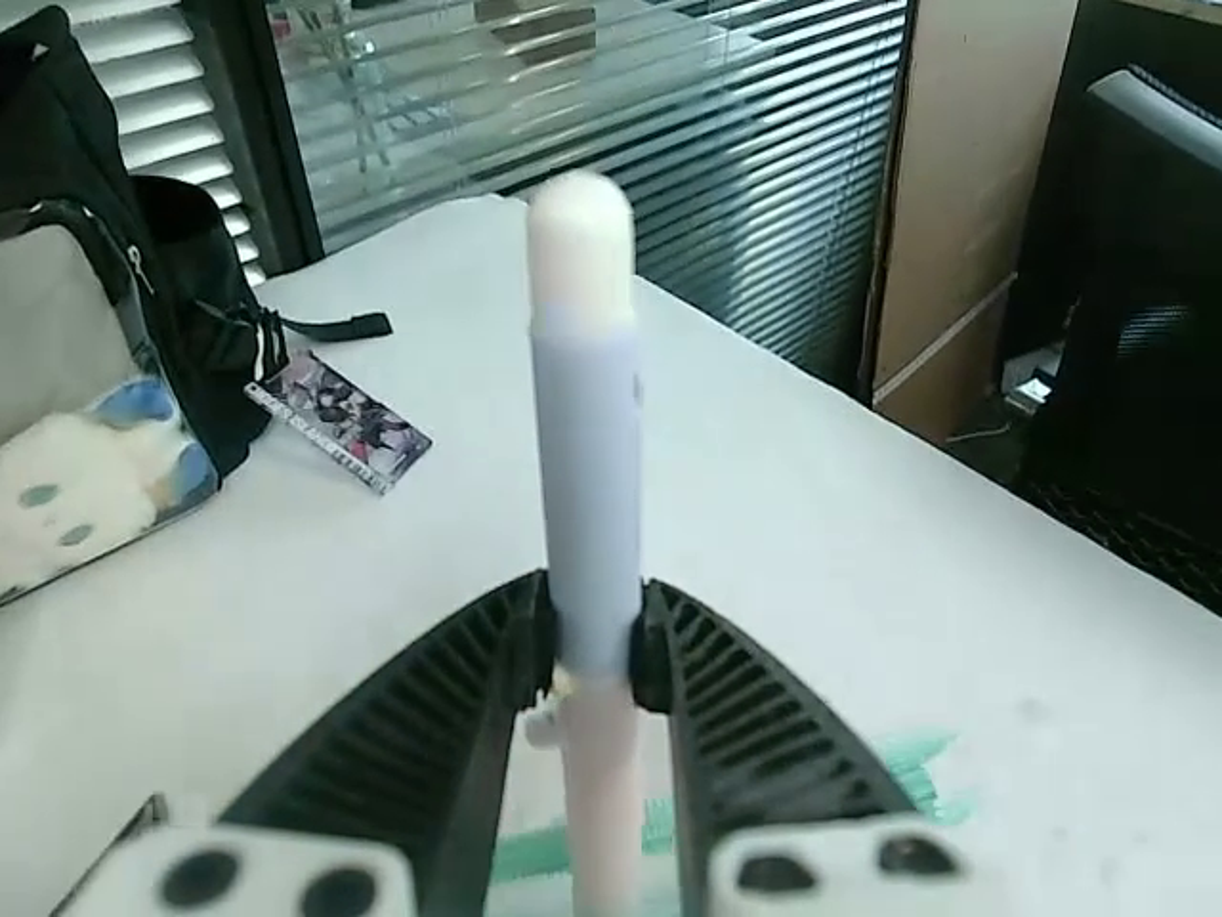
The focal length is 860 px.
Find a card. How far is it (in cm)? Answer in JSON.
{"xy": [344, 409], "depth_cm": 51.8}
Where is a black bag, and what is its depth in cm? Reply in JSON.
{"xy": [134, 287], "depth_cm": 41.9}
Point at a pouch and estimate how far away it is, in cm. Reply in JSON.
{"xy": [925, 782], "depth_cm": 38.2}
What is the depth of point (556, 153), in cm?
81.4
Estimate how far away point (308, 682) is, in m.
0.417
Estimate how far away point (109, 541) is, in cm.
45.6
